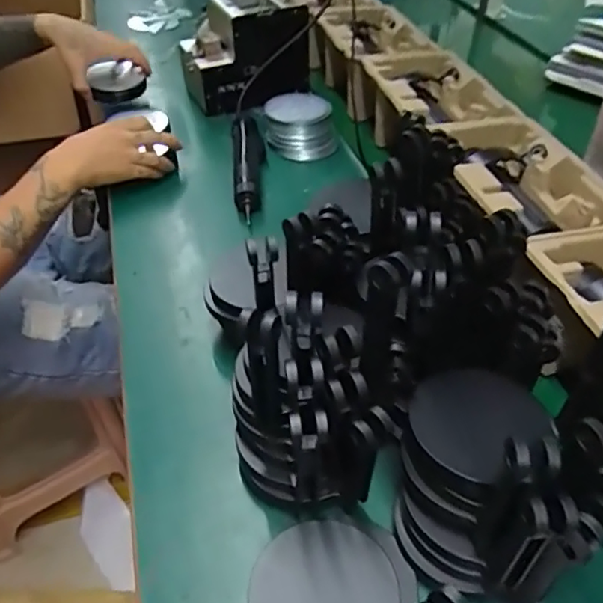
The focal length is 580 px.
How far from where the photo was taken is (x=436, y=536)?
0.40m

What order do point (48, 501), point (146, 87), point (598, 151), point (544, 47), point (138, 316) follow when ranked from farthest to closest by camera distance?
point (544, 47), point (48, 501), point (146, 87), point (598, 151), point (138, 316)

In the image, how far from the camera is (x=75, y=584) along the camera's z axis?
1143 millimetres

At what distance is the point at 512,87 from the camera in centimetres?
150.0

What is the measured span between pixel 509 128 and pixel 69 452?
3.554ft

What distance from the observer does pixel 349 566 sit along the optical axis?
40.3 cm

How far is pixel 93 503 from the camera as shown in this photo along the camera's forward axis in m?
1.18

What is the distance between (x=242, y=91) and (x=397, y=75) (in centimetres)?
24.3

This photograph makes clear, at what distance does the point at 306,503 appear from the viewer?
0.43 m

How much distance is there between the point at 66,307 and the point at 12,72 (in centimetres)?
40.7

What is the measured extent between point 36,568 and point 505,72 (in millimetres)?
1557

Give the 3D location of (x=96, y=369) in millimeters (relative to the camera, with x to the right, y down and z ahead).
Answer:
(-301, 100, 846)

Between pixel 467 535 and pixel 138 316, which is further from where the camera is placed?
pixel 138 316

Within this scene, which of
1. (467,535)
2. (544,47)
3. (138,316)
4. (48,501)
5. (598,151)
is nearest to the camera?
(467,535)

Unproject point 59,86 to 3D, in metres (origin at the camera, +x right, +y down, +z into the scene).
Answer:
(-0.399, -0.355, 0.949)

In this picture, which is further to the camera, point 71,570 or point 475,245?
point 71,570

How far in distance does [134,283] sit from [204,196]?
0.631 ft

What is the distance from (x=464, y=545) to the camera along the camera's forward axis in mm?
388

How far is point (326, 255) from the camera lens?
0.49m

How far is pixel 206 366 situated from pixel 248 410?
0.13 m

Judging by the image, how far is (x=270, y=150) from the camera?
2.738 ft

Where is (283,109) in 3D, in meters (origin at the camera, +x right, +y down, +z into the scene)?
(-0.026, -0.279, 0.837)
